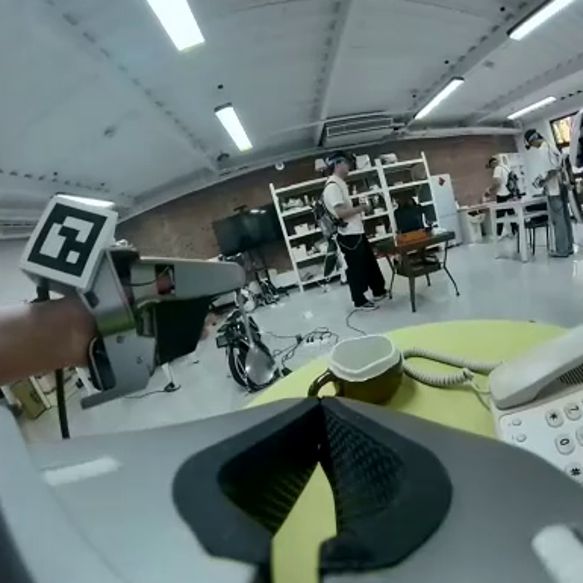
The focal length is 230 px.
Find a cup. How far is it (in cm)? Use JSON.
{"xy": [364, 371], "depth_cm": 24.9}
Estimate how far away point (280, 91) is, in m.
2.277
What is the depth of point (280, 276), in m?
3.964
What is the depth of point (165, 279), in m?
0.159
